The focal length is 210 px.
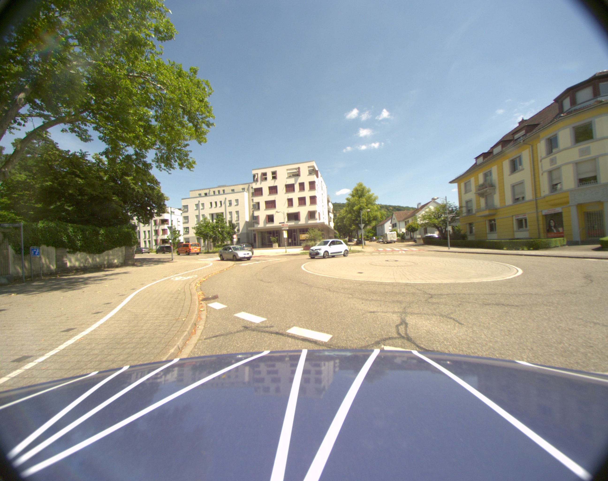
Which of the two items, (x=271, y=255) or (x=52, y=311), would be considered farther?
(x=271, y=255)

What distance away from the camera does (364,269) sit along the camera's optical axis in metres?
10.8

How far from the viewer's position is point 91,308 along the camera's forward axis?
5908 millimetres

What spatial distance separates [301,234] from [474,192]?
93.2 feet

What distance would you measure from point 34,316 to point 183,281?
4.60 meters

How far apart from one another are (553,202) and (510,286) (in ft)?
69.1

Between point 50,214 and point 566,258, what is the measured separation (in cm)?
3528

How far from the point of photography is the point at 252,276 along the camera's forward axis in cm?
1062

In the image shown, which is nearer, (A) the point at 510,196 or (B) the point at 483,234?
(A) the point at 510,196

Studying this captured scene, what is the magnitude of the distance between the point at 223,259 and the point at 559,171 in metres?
31.3

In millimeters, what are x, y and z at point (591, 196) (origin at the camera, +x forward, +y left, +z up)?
(17026, -22842, 3707)

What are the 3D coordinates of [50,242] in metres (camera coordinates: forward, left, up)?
(13.65, 16.27, 0.05)

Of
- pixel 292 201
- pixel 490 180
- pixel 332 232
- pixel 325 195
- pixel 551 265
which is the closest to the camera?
pixel 551 265

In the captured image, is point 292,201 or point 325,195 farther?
point 325,195

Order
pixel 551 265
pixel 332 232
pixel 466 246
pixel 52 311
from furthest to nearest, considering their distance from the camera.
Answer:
pixel 332 232
pixel 466 246
pixel 551 265
pixel 52 311

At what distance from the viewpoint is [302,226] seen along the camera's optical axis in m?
41.7

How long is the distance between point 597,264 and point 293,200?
37169 millimetres

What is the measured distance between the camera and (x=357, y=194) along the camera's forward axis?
145 feet

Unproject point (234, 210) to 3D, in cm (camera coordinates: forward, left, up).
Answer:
(5225, 1725, 792)

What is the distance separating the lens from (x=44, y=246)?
13433 mm

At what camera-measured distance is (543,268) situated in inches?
364

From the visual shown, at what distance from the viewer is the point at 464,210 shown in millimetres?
34389

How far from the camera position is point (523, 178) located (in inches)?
905
